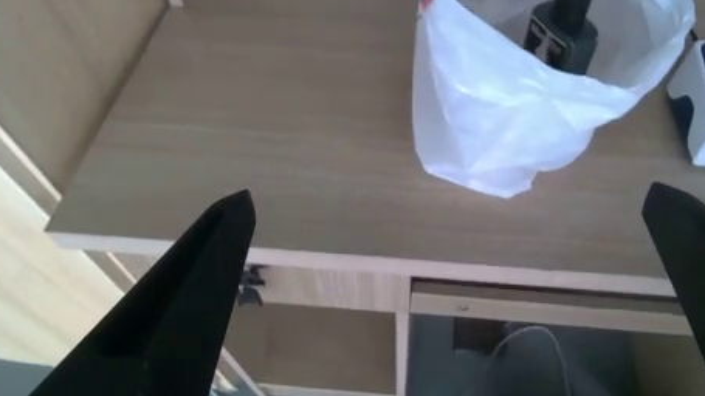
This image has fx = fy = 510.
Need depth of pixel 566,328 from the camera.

Pixel 566,328 sits about 42 inches away.

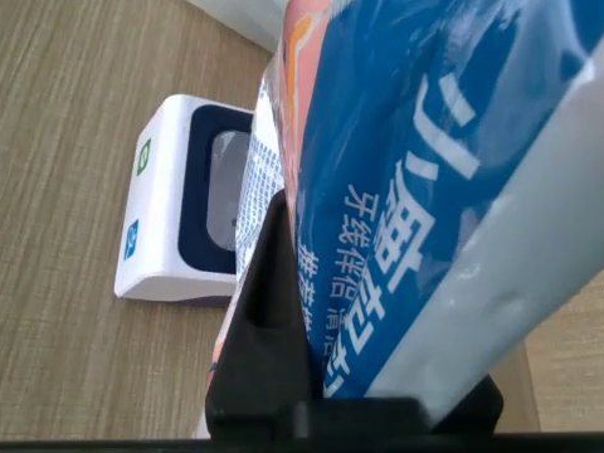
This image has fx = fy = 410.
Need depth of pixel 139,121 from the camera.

Pixel 139,121 sits about 9 inches away.

